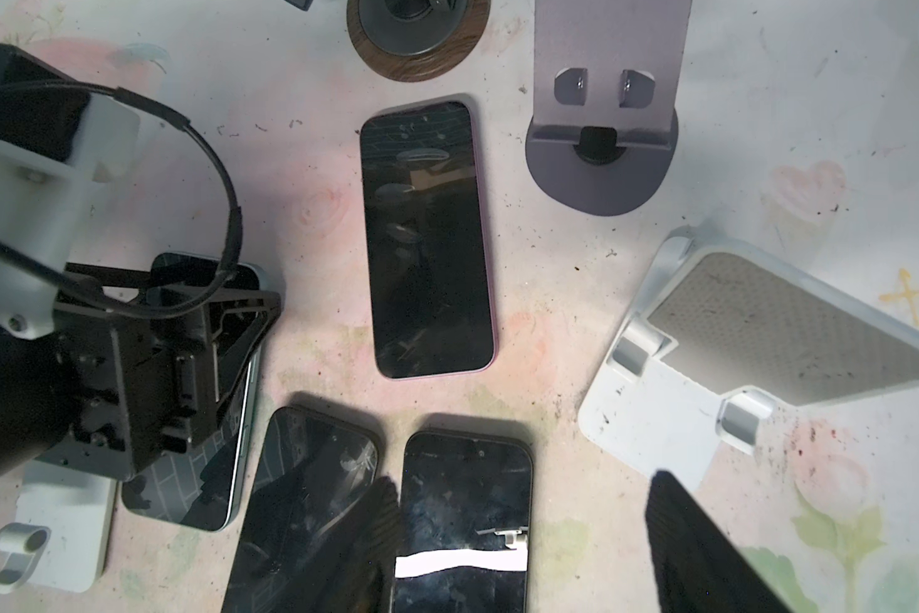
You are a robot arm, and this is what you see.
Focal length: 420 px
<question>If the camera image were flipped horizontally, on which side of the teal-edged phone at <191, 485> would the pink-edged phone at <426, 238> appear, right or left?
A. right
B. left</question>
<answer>B</answer>
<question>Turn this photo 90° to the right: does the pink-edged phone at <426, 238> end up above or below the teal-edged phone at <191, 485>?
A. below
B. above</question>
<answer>A</answer>
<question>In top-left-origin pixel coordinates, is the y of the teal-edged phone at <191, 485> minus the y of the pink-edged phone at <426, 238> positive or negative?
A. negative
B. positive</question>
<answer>B</answer>
